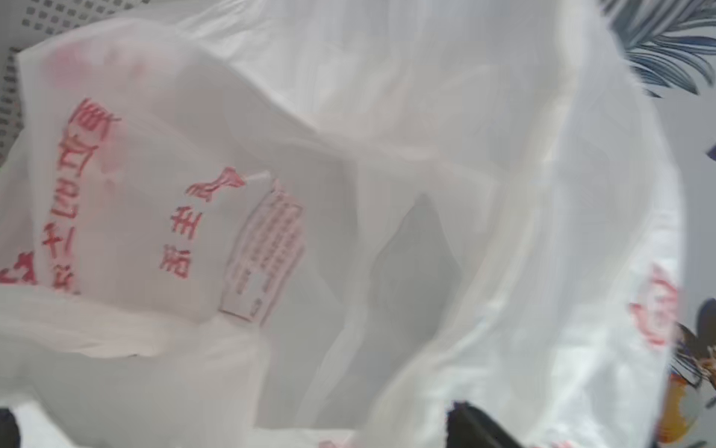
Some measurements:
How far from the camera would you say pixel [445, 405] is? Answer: Estimated at 14.6 cm.
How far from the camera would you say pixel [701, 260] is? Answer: Estimated at 71.6 cm.
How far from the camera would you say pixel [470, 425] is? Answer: Estimated at 9.9 cm.
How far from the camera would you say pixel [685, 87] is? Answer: Estimated at 70.3 cm.
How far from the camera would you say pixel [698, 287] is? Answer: Estimated at 72.0 cm.
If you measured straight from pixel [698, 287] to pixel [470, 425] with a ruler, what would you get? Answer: ~72.1 cm
